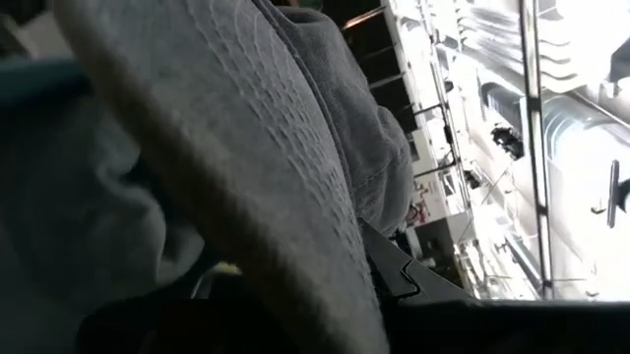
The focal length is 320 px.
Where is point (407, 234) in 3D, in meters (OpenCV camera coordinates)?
(0.946, 0.576, 3.356)

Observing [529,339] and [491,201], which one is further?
[491,201]

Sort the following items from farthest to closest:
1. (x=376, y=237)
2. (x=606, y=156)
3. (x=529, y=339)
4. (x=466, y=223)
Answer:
(x=466, y=223)
(x=606, y=156)
(x=376, y=237)
(x=529, y=339)

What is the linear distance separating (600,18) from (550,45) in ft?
1.277

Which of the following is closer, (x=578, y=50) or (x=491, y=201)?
(x=578, y=50)

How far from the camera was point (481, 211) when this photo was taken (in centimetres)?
372.4

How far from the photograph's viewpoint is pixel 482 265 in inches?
144.44

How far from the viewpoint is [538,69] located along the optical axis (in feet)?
8.423

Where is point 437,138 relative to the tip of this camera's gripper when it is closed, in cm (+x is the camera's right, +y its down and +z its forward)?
(140.8, -51.1, 363.9)

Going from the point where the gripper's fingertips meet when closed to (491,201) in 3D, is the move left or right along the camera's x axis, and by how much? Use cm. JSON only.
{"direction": "right", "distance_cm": 204.6}

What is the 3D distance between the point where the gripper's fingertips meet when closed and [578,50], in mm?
3119

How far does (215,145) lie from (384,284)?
4.2 cm

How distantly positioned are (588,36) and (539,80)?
417 millimetres

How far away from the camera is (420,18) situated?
371.9 centimetres

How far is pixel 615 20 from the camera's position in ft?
6.644

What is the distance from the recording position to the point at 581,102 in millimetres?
2559

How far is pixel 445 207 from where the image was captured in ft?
12.301

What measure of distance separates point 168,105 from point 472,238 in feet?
13.577

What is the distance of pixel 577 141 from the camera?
8.231 feet

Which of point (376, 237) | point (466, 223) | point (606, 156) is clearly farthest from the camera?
point (466, 223)

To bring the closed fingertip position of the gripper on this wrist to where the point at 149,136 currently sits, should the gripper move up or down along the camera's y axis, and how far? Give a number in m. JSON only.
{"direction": "up", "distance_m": 0.026}

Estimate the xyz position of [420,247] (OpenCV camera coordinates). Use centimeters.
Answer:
(109.5, 71.4, 336.2)

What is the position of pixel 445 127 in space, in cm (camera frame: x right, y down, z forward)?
(151.1, -62.0, 374.7)

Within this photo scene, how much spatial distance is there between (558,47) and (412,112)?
152.0 cm

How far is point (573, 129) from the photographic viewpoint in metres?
2.517

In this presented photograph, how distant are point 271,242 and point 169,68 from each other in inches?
1.35

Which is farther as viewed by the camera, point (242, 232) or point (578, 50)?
point (578, 50)
